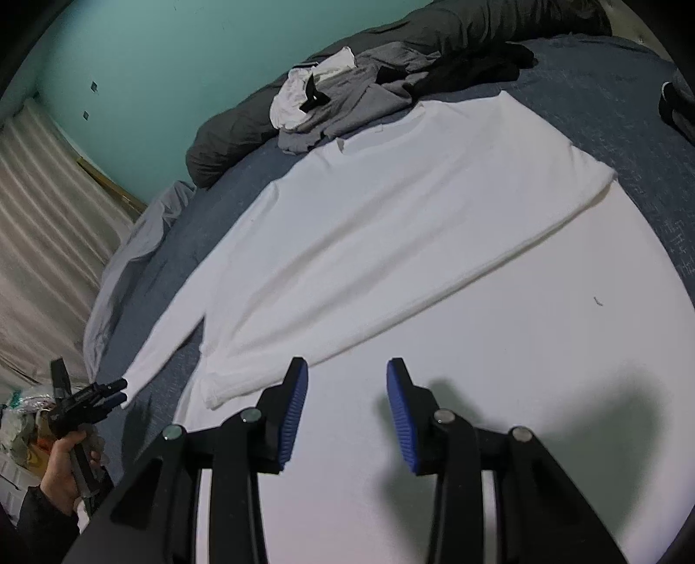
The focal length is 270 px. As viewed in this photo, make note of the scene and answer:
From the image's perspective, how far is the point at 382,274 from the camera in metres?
0.205

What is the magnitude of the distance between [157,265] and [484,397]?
1.014 meters

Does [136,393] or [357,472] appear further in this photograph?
[136,393]

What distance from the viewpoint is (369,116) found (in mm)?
429

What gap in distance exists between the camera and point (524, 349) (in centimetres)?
12.0

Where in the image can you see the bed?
(608,100)

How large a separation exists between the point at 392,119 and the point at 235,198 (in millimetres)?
425

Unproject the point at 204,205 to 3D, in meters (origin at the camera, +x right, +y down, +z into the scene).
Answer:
(-0.519, -0.333, 0.833)

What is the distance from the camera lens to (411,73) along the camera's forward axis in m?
0.426

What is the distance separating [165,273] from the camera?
0.644m

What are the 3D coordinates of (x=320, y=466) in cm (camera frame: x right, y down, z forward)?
(-1.7, 11.0, 14.7)

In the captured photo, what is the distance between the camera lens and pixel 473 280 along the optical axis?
0.162 m

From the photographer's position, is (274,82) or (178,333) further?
(274,82)

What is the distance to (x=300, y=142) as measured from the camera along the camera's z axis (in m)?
0.532

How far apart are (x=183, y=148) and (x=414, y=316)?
1.615m

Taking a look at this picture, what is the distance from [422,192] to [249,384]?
0.782 feet

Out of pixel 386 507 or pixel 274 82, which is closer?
pixel 386 507

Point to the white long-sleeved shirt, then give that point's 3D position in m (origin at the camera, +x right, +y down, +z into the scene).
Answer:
(391, 208), at (0.042, -0.084, 0.242)

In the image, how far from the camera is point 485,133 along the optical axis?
22.7 cm
